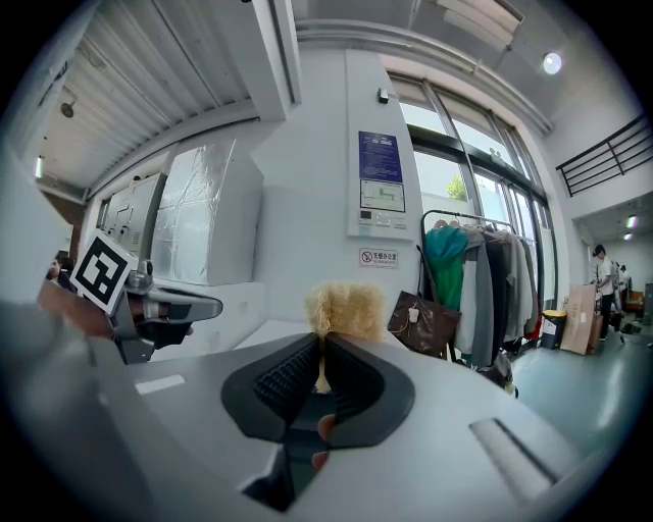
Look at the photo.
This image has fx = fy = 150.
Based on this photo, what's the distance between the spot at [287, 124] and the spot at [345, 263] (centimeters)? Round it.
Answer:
The distance is about 124 centimeters.
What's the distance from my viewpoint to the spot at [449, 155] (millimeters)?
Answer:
It's roughly 1303 millimeters from the lens.
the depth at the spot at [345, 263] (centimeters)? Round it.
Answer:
Its depth is about 92 centimeters.
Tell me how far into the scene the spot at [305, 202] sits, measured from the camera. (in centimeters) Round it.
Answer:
Somewhere near 95 centimeters.
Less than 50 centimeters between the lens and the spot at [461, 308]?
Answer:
no
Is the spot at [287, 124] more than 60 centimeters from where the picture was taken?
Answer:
yes
